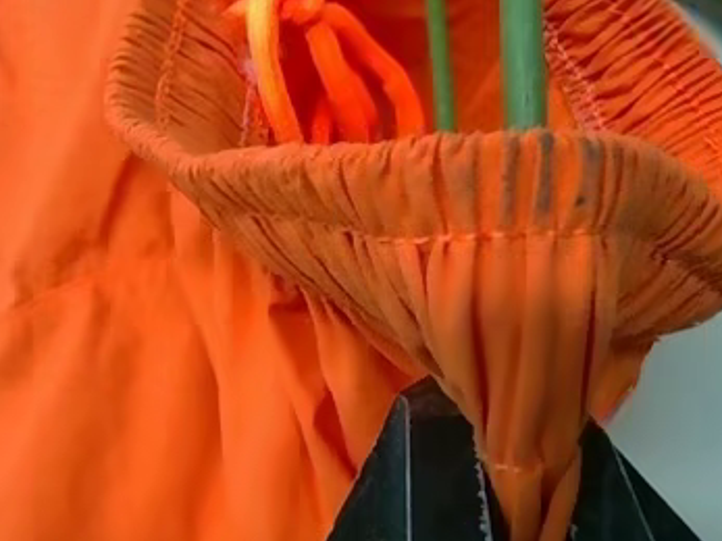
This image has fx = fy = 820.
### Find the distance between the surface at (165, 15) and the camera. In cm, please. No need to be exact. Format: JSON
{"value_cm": 13}

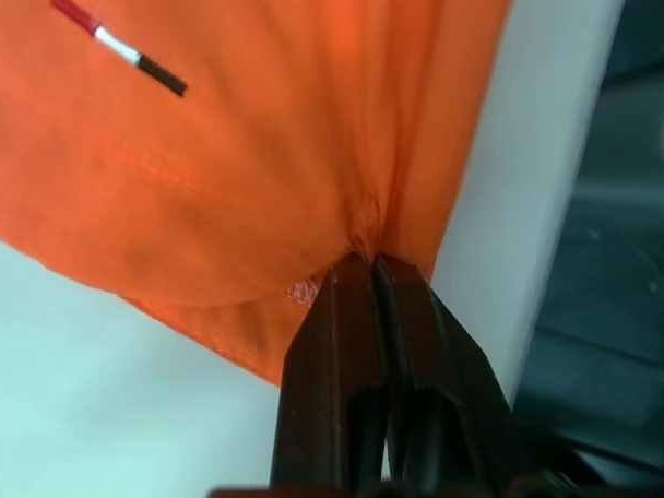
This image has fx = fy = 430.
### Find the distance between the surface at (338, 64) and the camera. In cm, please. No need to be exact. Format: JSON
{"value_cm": 9}

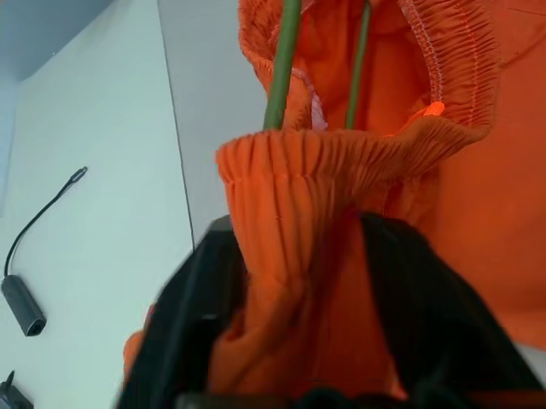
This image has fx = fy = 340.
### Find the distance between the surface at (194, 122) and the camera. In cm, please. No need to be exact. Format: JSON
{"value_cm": 38}

